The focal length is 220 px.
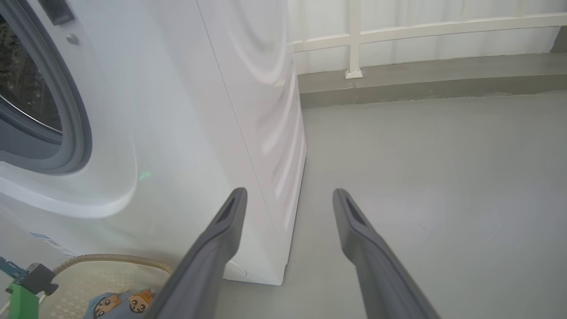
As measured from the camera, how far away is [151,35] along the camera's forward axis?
0.453 ft

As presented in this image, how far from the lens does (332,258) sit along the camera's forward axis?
44.4 cm

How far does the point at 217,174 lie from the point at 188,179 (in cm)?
3.8

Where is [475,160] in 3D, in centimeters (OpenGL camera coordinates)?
(51.3, 4.2, -56.4)

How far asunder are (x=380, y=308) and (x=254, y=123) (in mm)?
242

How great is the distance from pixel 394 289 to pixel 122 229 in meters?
0.407

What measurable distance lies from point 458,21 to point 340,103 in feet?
1.700

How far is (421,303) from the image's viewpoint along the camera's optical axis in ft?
0.188

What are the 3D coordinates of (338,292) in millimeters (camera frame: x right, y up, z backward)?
(102, -213, -395)

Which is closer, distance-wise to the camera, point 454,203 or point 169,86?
point 169,86

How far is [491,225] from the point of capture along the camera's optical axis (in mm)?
429

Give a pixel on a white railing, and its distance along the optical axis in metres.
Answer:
[421, 31], 0.816 metres

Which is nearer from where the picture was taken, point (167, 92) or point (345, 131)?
point (167, 92)

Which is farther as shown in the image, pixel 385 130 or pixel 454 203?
pixel 385 130

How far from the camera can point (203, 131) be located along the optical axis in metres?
0.183

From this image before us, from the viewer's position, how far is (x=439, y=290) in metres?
0.365

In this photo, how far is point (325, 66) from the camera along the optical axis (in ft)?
3.358

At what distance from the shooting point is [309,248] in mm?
470
